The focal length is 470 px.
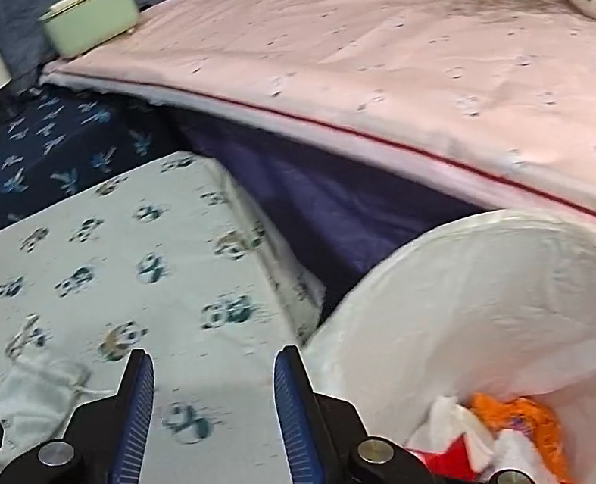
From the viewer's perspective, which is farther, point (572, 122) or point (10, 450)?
point (572, 122)

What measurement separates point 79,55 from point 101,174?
284 mm

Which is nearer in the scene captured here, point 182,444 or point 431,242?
point 182,444

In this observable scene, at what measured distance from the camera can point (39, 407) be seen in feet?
0.888

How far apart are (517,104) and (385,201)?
30.0cm

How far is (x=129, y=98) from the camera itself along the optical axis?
75.7 cm

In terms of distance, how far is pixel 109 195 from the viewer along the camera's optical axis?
1.511 ft

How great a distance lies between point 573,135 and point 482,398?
0.240m

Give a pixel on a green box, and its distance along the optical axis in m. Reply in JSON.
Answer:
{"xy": [92, 15], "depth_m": 0.779}

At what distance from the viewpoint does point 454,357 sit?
1.231 feet

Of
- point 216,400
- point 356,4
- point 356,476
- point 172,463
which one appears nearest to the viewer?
point 356,476

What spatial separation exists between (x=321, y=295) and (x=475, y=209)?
41.8 cm

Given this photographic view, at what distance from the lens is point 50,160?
677 millimetres

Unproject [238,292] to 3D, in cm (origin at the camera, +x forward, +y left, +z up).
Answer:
(32.3, 4.1, -3.5)

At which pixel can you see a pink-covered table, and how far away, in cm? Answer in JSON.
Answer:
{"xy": [513, 80], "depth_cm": 39.9}

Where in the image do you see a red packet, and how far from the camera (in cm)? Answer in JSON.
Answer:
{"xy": [445, 458], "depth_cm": 33.3}

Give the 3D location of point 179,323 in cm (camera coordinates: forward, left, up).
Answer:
(31.0, 8.0, -5.6)

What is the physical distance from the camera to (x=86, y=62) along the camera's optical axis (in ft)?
2.448

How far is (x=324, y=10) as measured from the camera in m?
0.658

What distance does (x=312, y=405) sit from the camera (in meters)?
0.095
